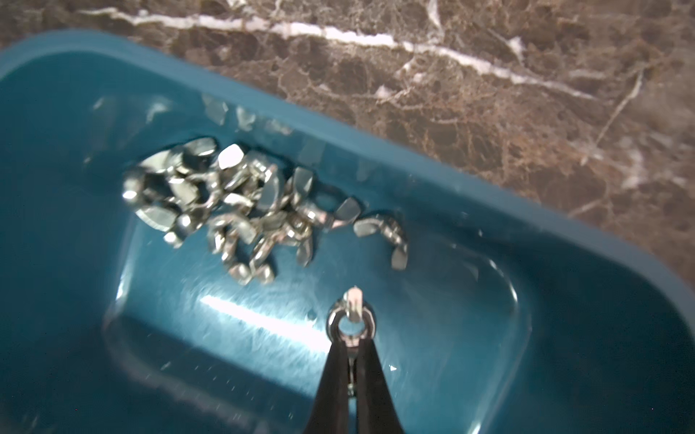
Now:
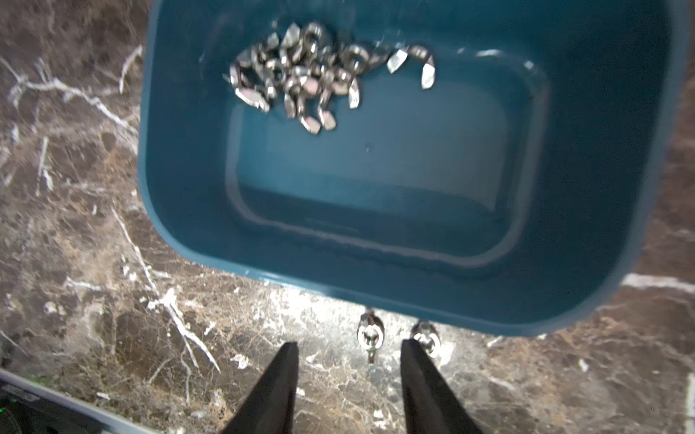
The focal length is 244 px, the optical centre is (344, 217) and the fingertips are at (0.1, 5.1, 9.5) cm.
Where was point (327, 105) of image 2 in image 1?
[264, 257]
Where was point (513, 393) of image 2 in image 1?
out of view
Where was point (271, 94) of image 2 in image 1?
[187, 227]
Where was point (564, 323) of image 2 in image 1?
out of view
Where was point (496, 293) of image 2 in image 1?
out of view
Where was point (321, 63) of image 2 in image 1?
[265, 202]
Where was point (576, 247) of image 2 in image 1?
out of view
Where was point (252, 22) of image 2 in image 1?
[172, 120]
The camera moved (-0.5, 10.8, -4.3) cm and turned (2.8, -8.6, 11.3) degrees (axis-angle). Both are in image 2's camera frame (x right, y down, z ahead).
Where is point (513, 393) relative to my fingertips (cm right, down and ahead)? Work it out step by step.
Match in image 1: out of view, so can't triangulate
Depth ≈ 17.2 cm
Right of the camera ≈ 12.0 cm
Down from the camera ≈ 11.6 cm
Offset = (right, down, depth) - fingertips = (12.0, 11.6, 17.2) - (0.1, 5.1, 9.5) = (11.9, 6.5, 7.7) cm
Between the fingers? no
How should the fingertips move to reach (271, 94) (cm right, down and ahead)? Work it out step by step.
Match in image 1: (187, 227)
Lens distortion: small
With the camera's turn undone = (187, 227) rotated by (-2.8, 8.6, -11.3) degrees = (239, 263)
Disparity in y = 263 - 94 = 169 px
Pixels from centre = 263 - 217 = 46 px
Depth = (focal length * move down - pixels from centre * move ahead) / disparity = (244 * 10.8 - 46 * (-4.3)) / 169 = (2635.2 - (-197.8)) / 169 = 2833 / 169 = 16.8 cm
Right of the camera ≈ -5.0 cm
Down from the camera ≈ -7.9 cm
Offset = (right, down, depth) - fingertips = (-5.0, -7.9, 16.8) - (0.1, 5.1, 9.5) = (-5.1, -13.0, 7.3) cm
Between the fingers? no
